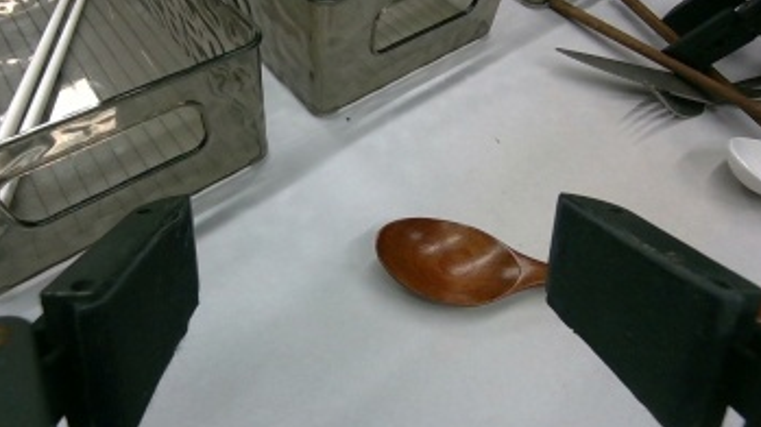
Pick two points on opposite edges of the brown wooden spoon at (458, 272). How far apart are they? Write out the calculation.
Actual span ~ 3.5 cm
Edges: (454, 303), (466, 227)
Span in the image = sqrt((466 - 454)**2 + (303 - 227)**2) = 77 px
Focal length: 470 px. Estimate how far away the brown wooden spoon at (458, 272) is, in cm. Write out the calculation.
Depth = focal length * actual span / span in the image = 470 * 3.5 / 77 = 21.4 cm
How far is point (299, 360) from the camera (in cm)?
19.6
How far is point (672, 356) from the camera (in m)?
0.069
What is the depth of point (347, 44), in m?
0.242
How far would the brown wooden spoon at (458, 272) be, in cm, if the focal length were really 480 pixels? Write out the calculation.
Depth = focal length * actual span / span in the image = 480 * 3.5 / 77 = 21.8 cm
